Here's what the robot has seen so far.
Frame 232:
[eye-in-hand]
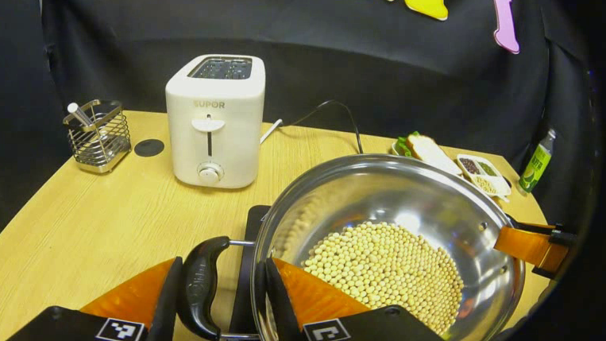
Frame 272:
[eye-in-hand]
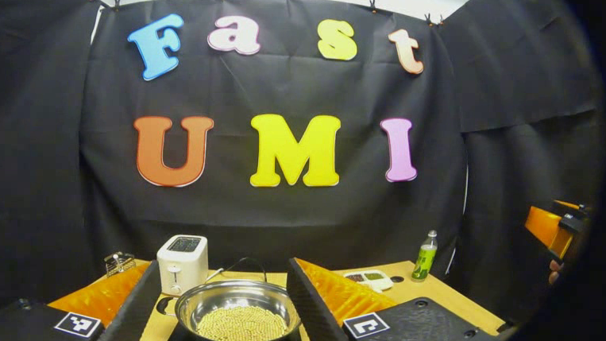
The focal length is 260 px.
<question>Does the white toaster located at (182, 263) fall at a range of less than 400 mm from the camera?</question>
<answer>no</answer>
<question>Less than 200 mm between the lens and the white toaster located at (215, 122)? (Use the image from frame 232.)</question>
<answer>no</answer>
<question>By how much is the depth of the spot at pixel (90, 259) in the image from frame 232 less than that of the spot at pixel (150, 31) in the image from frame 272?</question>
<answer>623 mm</answer>
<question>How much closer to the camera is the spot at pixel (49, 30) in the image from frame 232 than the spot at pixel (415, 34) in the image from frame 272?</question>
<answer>861 mm</answer>
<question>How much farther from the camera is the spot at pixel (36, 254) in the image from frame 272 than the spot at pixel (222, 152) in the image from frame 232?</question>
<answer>164 mm</answer>
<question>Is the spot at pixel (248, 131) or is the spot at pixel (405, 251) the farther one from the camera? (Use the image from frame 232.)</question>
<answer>the spot at pixel (248, 131)</answer>
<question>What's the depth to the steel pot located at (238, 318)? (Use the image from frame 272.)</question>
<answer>463 mm</answer>
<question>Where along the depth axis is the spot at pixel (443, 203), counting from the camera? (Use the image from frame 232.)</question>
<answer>258 mm</answer>
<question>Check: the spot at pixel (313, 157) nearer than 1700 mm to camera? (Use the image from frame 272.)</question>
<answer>yes</answer>
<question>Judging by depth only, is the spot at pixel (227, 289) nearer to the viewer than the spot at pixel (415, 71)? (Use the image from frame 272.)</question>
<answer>yes</answer>
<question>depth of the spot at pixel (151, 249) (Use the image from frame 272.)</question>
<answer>840 mm</answer>
